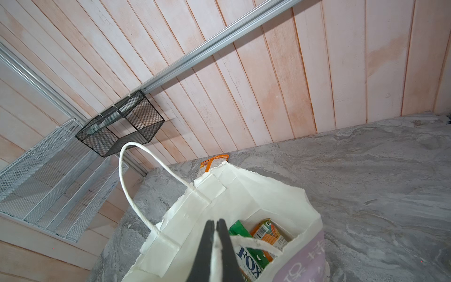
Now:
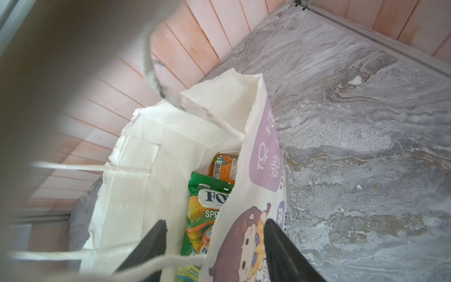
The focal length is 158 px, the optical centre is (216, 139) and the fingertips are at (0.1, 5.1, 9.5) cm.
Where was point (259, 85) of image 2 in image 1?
[312, 224]
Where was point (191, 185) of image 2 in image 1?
[231, 230]
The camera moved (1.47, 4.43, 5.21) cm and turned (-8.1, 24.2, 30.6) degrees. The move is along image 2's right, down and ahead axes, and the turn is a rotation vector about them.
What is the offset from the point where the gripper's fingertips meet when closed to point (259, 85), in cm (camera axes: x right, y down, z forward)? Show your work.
Same point in image 1: (312, 224)
Lens distortion: small, but non-square pixels can throw off triangulation
Estimated depth ≈ 11.7 cm
Right of the camera ≈ 3.2 cm
Down from the camera ≈ -3.7 cm
Offset = (right, down, depth) − fingertips = (3.2, -3.7, 11.7) − (0.1, 5.1, 9.5) = (3.1, -8.8, 2.2) cm
Between the fingers? no
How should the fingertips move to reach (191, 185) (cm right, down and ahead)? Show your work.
Same point in image 1: (231, 230)
Lens distortion: small, but non-square pixels can throw off triangulation
Estimated depth ≈ 25.8 cm
Right of the camera ≈ -4.2 cm
Down from the camera ≈ 7.1 cm
Offset = (right, down, depth) − fingertips = (-4.2, 7.1, 25.8) − (0.1, 5.1, 9.5) = (-4.3, 2.0, 16.3) cm
Between the fingers? no
